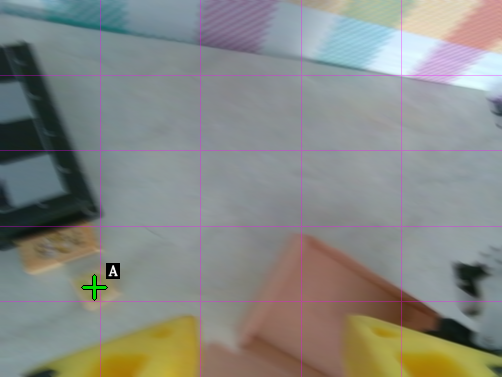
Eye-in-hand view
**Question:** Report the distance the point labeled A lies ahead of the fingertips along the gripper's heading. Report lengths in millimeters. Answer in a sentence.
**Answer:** Along where the gripper points, the separation between its tips and the point labeled A is 171mm.

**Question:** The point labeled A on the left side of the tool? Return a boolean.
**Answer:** True

